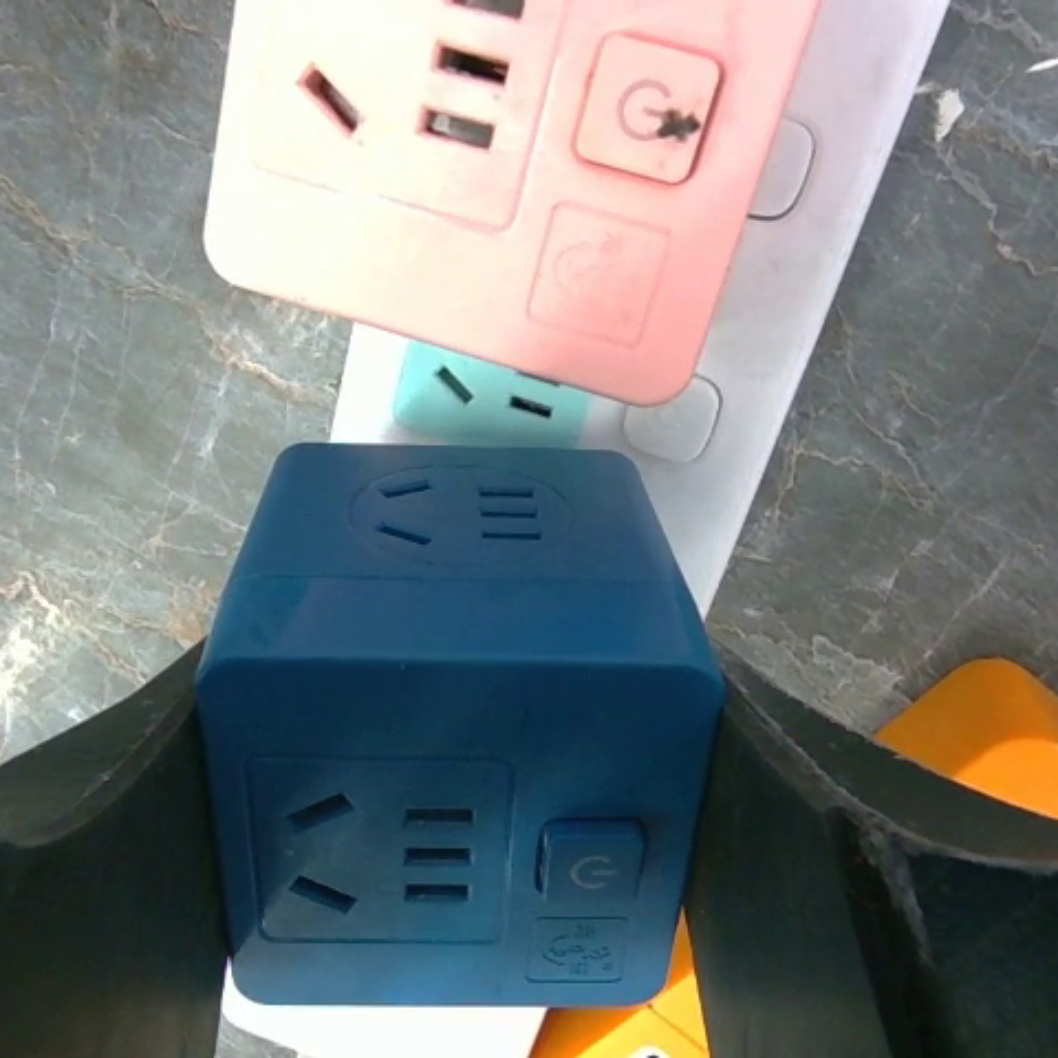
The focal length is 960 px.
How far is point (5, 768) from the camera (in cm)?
9.0
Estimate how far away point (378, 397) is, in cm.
17.7
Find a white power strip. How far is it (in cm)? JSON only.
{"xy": [702, 439], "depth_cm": 16.6}
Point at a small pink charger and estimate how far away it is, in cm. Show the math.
Location: (488, 159)
Opposite edges: (220, 130), (745, 205)
Size in the image = sqrt((745 - 220)^2 + (205 - 130)^2) = 530 px
Real size ≈ 5.8 cm
Depth = focal length * real size / size in the image = 960 * 5.8 / 530 = 10.5 cm
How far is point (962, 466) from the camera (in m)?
0.185
